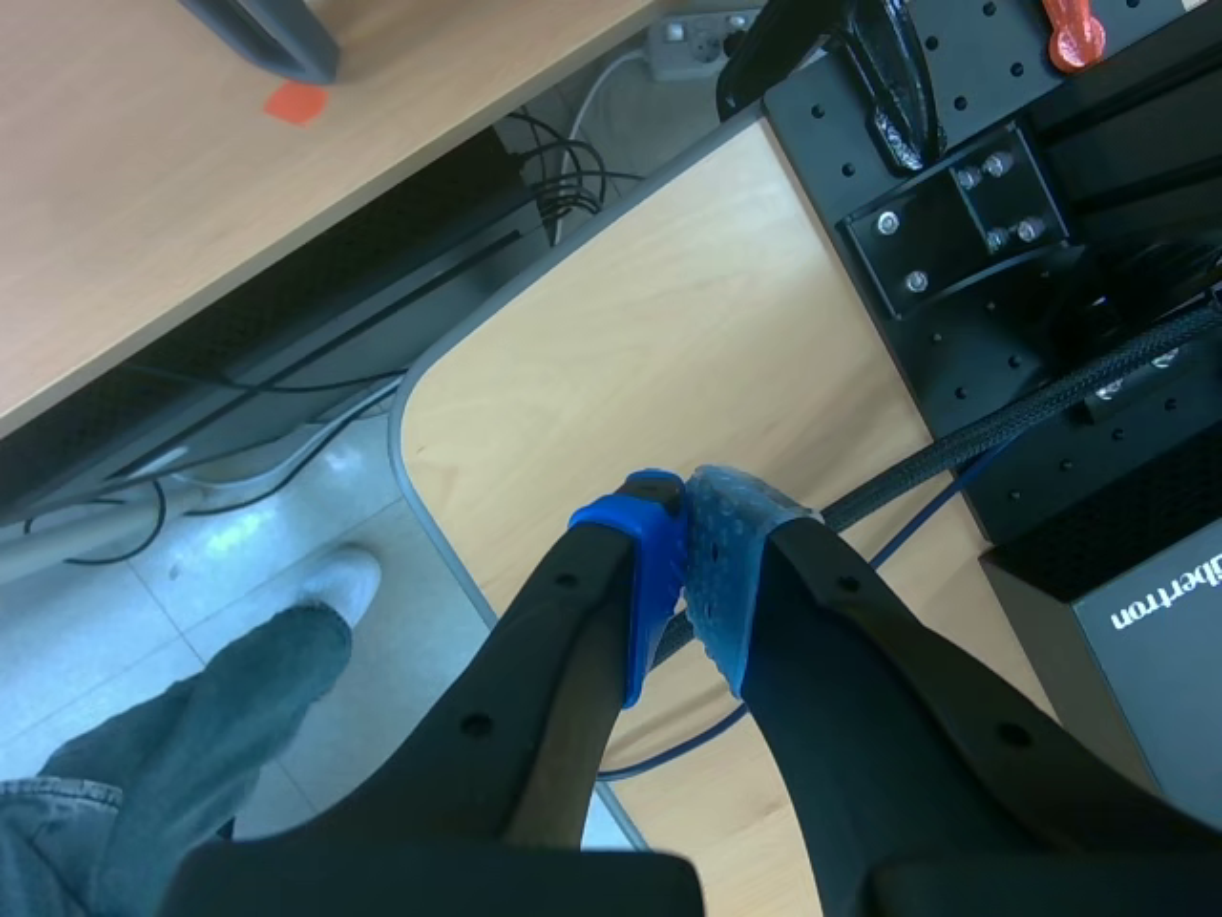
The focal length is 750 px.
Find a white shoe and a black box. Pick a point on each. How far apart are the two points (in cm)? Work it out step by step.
White shoe: pixel (346, 577), depth ≈ 108.3 cm
Black box: pixel (1110, 593), depth ≈ 31.3 cm
Gap across the image ≈ 60.7 cm
Depth gap = 108.3 - 31.3 = 77.0 cm
Distance = √(gap across the image² + depth gap²) = √(60.7² + 77.0²) = 98.0 cm
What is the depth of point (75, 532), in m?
0.863
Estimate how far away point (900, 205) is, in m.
0.342
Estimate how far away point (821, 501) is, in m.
0.380
